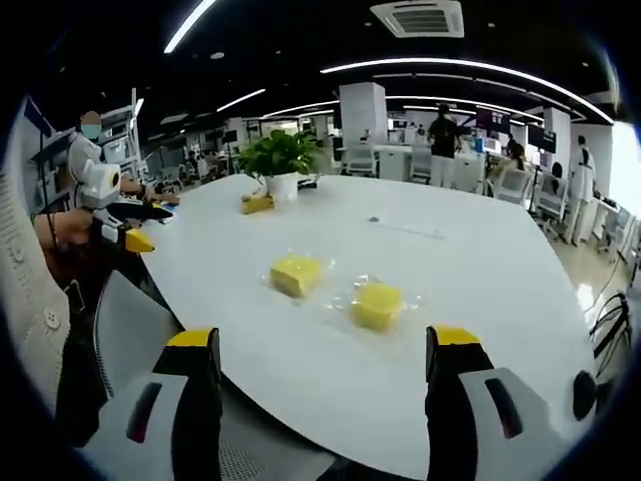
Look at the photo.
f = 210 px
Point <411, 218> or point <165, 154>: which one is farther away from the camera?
point <165, 154>

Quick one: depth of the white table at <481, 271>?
39.3 centimeters

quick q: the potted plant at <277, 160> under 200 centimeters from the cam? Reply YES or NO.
YES

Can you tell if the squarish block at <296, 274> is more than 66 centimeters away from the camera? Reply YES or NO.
NO

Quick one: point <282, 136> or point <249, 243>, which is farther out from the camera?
point <282, 136>

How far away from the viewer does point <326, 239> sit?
59.6 centimeters

